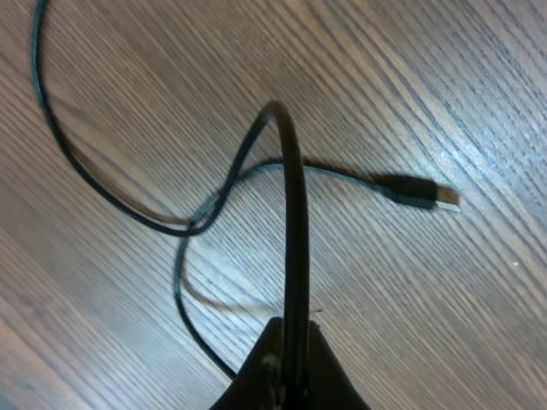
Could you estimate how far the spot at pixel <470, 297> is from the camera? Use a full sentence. The photo places the spot at pixel <470, 297> at a depth of 224 millimeters.
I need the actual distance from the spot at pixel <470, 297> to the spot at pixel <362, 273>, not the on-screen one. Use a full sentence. Taking depth into account, the spot at pixel <470, 297> and the spot at pixel <362, 273> are 68 millimeters apart.
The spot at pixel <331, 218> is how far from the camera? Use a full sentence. The distance from the camera to the spot at pixel <331, 218> is 228 millimeters.
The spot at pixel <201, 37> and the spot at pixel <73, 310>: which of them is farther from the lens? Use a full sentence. Between the spot at pixel <201, 37> and the spot at pixel <73, 310>, the object deeper in the scene is the spot at pixel <73, 310>.
